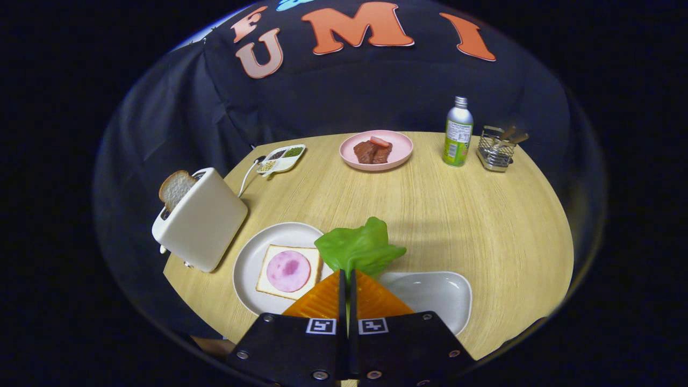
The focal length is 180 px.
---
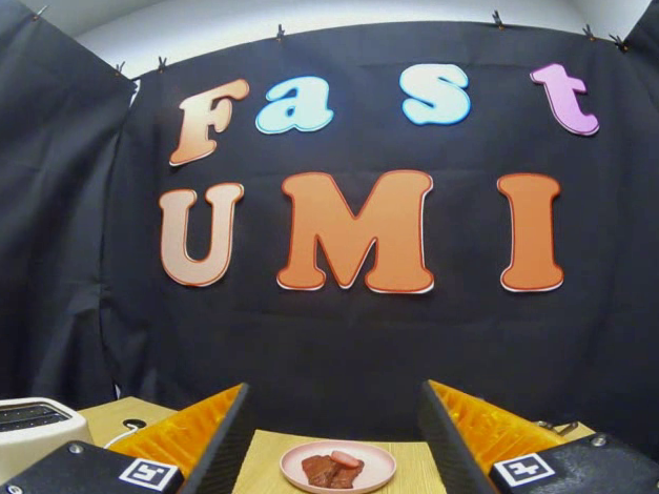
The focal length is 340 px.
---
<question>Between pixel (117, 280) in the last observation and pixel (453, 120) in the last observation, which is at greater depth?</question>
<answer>Pixel (117, 280) in the last observation, by depth.</answer>
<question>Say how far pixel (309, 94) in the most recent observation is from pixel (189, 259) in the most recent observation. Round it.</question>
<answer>I get 63 centimeters.</answer>
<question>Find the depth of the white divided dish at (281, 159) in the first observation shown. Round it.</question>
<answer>The depth is 53 centimeters.</answer>
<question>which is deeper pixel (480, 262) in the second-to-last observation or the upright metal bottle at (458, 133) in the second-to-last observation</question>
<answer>The upright metal bottle at (458, 133) in the second-to-last observation is further.</answer>
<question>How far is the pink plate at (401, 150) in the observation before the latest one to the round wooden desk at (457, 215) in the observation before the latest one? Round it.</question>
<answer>Just about 26 centimeters.</answer>
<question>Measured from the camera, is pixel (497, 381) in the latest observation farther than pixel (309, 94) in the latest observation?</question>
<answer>No</answer>
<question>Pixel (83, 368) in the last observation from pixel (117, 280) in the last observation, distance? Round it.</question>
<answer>They're about 38 centimeters apart.</answer>
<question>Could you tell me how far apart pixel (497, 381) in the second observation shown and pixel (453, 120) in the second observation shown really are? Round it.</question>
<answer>I get 71 centimeters.</answer>
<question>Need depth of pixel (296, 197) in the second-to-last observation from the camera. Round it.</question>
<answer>Around 40 centimeters.</answer>
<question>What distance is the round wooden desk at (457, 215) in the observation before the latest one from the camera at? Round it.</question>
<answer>About 27 centimeters from the camera.</answer>
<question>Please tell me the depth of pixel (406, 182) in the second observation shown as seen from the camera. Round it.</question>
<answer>Roughly 76 centimeters from the viewpoint.</answer>
